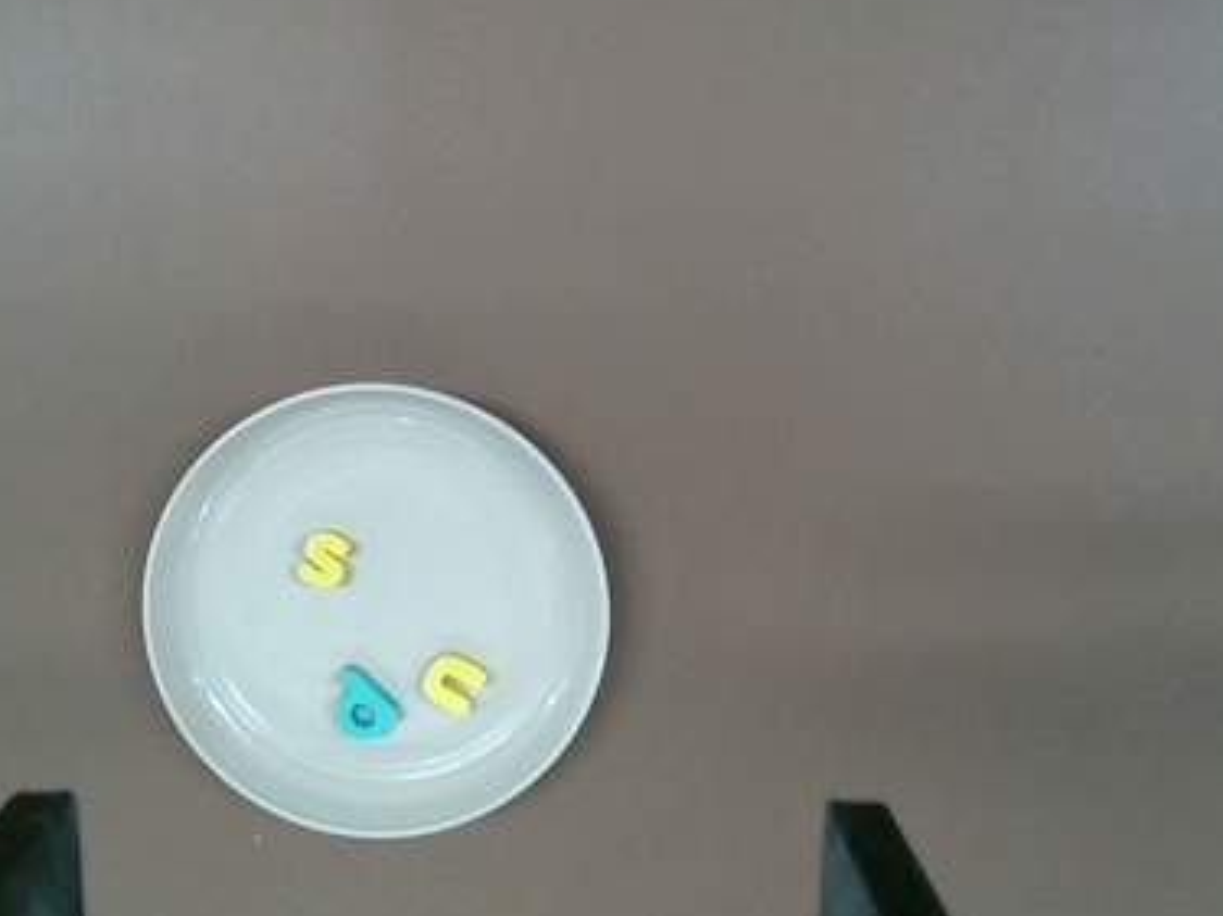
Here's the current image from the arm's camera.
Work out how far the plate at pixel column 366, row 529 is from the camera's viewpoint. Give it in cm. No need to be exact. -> It's roughly 55cm from the lens.
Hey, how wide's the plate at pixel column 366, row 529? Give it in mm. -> It measures about 197mm.
